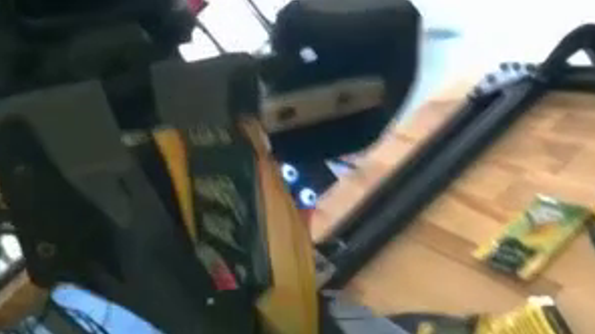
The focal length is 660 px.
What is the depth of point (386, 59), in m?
0.205
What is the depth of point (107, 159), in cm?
15.7
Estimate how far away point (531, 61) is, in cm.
66.9
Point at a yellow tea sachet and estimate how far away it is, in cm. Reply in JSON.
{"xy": [519, 254], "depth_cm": 51.2}
